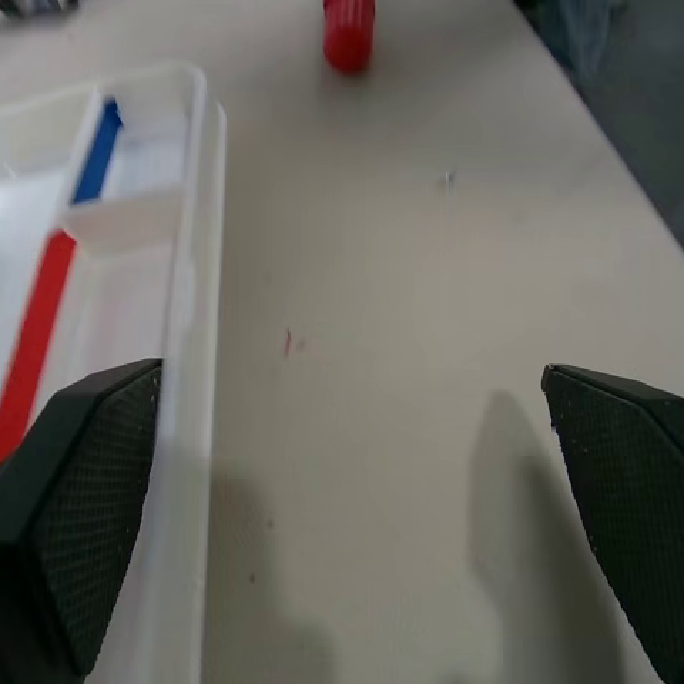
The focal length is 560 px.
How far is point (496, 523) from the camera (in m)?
0.096
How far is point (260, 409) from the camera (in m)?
0.115
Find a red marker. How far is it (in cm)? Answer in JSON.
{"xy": [344, 50], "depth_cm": 17.5}
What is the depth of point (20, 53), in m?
0.230
